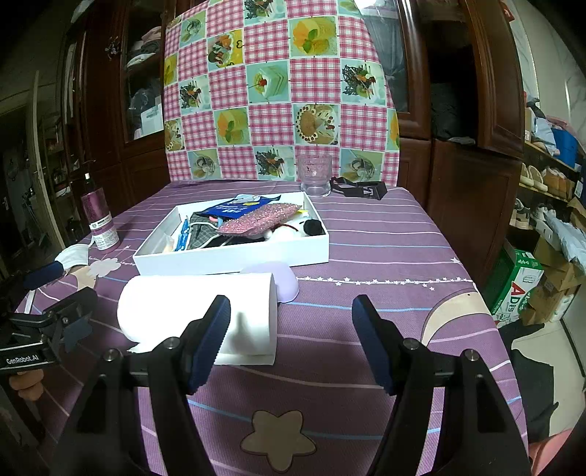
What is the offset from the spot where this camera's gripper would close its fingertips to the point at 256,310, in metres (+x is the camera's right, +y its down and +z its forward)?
(-0.025, 0.012, 0.023)

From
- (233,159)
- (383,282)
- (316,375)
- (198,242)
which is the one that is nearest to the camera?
(316,375)

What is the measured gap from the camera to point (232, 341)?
5.83 inches

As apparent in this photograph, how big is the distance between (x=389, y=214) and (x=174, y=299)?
0.396 m

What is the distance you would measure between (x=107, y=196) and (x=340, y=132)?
1.173 m

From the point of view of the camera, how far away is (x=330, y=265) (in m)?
0.283

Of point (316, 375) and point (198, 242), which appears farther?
point (198, 242)

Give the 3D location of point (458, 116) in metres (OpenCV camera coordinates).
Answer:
(0.459, -0.341, 0.415)

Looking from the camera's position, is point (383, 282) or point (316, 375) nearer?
point (316, 375)

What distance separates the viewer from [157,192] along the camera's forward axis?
0.802 meters

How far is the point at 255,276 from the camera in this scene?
0.179 metres

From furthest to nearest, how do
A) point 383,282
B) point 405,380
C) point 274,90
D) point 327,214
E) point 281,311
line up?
point 274,90, point 327,214, point 383,282, point 281,311, point 405,380

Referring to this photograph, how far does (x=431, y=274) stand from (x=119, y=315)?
0.343m

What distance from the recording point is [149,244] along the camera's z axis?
29.8 centimetres

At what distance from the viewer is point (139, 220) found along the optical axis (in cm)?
48.9

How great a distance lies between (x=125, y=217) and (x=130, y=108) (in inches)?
22.16

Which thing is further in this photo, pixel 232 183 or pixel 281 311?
pixel 232 183

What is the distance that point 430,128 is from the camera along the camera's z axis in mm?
481

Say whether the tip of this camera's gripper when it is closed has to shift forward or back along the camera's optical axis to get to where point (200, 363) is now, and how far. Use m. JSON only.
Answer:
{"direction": "back", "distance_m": 0.059}

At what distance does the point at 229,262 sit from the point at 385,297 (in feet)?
0.617

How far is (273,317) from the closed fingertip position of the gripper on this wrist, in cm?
5.5

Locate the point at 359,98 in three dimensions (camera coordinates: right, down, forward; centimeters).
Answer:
(17.0, -35.1, 45.4)

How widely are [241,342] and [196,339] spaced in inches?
3.14

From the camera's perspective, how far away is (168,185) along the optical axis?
2.432 ft

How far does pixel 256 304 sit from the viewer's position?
155 millimetres

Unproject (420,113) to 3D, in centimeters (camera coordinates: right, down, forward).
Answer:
(35.8, -35.1, 46.8)

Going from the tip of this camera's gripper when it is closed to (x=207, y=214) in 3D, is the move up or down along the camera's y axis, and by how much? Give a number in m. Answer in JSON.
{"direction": "up", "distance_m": 0.079}
